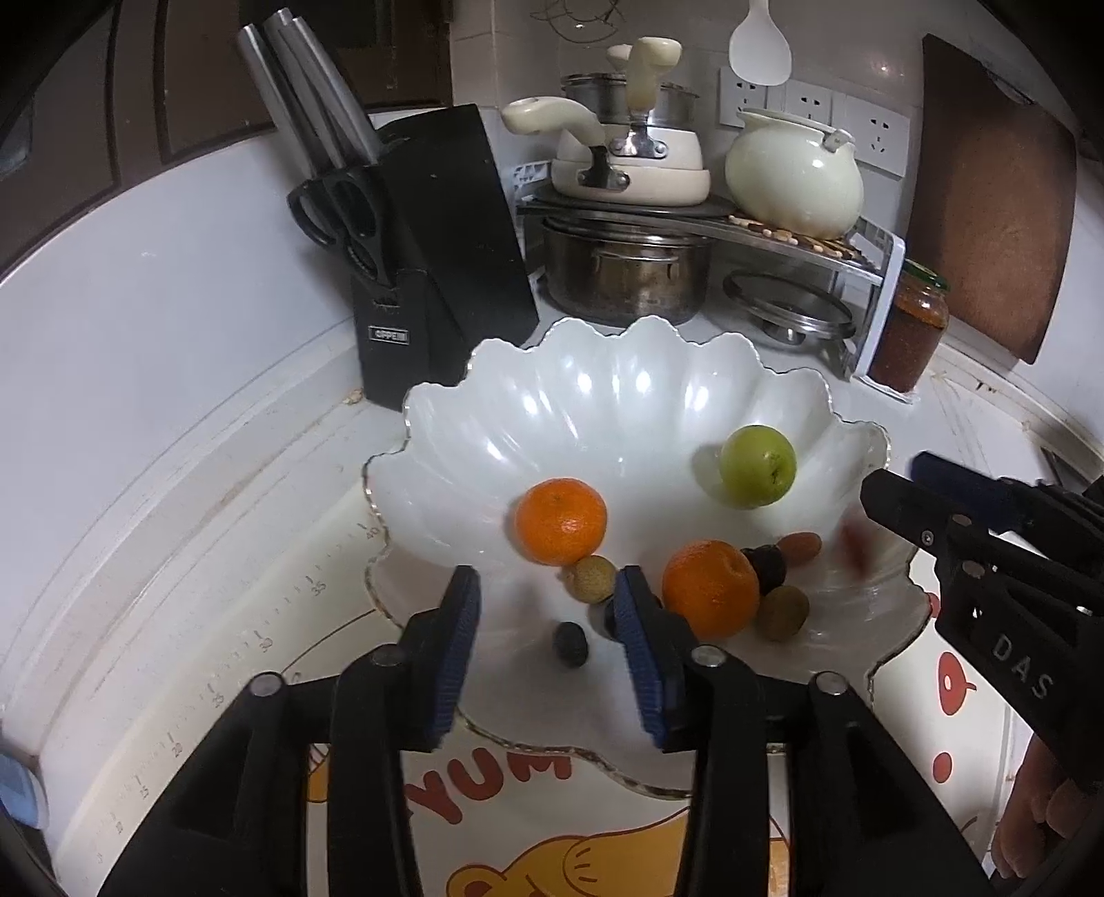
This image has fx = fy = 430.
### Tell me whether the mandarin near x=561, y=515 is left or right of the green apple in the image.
left

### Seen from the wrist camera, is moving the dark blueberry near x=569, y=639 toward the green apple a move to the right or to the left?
right

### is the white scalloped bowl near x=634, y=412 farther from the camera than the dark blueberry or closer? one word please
farther

